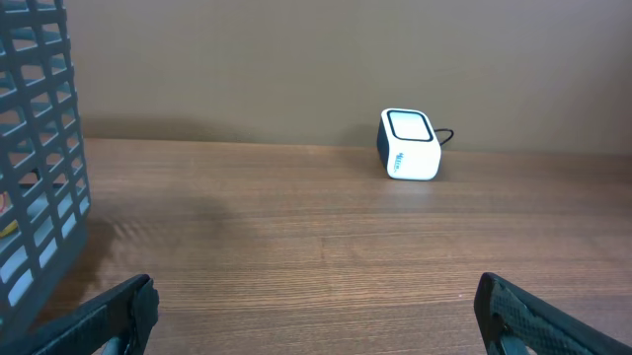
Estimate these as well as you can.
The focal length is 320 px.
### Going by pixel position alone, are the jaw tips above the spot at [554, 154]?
No

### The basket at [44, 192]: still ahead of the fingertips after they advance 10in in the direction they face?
No

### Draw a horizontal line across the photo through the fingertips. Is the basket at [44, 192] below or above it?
Above

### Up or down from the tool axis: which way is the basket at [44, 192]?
Down

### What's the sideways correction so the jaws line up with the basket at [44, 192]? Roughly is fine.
Left: 0.21m

